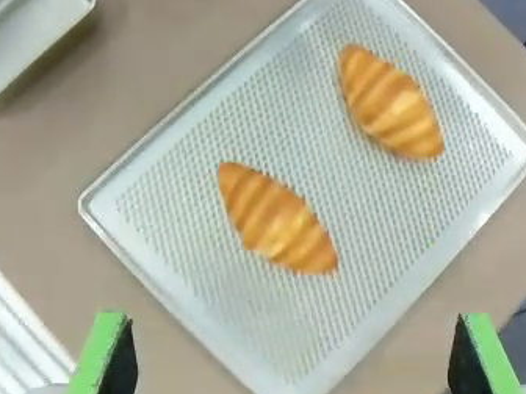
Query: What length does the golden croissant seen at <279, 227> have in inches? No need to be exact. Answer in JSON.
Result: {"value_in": 5}
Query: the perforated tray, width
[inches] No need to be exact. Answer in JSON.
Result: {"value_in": 16}
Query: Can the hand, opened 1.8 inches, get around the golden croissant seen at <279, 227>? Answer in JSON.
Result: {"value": false}
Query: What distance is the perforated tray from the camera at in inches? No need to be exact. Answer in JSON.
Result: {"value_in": 21}
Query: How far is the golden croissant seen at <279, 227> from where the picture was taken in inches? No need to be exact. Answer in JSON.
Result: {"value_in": 20}
